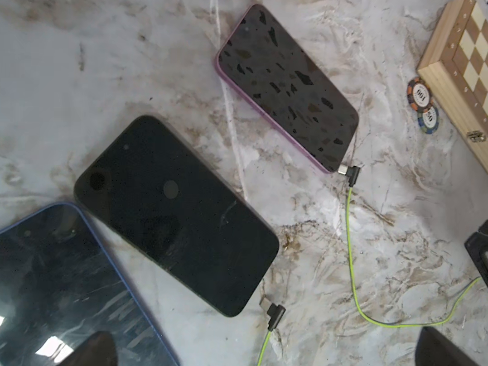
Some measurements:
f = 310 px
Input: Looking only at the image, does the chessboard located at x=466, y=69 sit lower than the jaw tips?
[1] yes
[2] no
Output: 2
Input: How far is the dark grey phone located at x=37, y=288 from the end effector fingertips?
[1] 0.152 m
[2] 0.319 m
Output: 1
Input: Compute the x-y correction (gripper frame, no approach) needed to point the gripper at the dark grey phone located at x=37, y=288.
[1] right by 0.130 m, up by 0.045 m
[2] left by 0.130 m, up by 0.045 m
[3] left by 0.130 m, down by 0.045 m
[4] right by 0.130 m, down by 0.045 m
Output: 3
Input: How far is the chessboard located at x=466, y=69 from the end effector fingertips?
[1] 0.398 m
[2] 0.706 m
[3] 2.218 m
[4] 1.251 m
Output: 1
